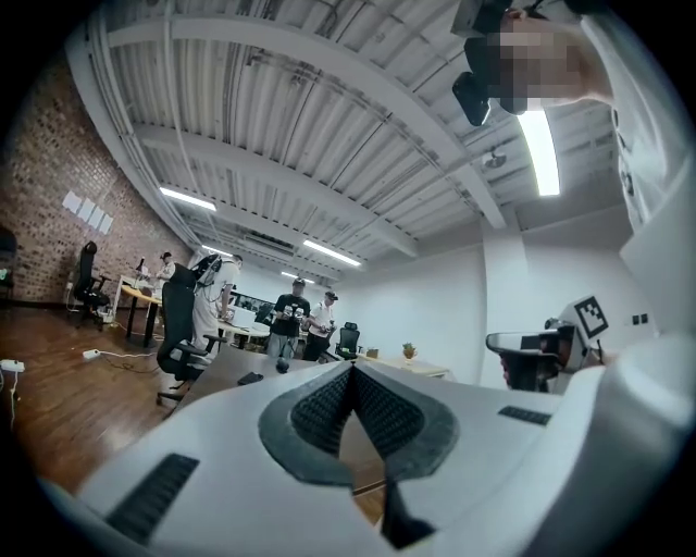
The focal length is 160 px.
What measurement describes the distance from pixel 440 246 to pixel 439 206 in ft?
2.606

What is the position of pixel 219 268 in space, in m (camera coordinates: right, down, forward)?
(-1.537, -0.122, 1.621)

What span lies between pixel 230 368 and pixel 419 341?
2.753 metres

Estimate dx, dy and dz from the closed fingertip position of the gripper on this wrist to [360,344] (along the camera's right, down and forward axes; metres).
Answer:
(0.248, 1.596, 3.821)

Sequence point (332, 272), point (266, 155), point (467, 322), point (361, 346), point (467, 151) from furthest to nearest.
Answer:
point (332, 272), point (361, 346), point (467, 322), point (266, 155), point (467, 151)

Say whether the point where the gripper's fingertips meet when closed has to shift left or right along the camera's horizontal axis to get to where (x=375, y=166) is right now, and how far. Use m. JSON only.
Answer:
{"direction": "right", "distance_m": 0.309}

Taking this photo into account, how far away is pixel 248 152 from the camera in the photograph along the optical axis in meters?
1.677

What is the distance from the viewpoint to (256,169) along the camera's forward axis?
173.0cm

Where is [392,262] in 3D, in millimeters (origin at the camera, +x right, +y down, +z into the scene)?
(960, -365, 3689)

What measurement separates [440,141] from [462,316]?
7.289 feet

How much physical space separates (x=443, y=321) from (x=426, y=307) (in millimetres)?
399

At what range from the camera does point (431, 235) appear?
2860mm

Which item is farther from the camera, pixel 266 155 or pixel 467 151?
pixel 266 155

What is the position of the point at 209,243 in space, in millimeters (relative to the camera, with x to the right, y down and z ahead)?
(-4533, -1143, 4260)

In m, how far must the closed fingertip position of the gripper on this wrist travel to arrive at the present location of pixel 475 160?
1.765

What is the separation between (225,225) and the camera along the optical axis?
143.96 inches

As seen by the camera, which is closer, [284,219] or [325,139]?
[325,139]

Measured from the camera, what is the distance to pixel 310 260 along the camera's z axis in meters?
5.145

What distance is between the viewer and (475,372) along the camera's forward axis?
1.725 m

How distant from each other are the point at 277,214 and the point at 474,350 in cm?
421.0

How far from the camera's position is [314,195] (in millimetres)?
2122

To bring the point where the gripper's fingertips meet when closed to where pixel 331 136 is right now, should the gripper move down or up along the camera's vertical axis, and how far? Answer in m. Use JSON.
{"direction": "up", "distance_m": 1.654}

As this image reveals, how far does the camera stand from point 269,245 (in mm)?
4047

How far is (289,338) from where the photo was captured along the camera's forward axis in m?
1.939

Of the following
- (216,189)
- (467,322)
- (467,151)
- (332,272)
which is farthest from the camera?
(332,272)

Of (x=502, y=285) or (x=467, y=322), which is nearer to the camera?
(x=502, y=285)

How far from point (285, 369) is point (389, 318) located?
9.018ft
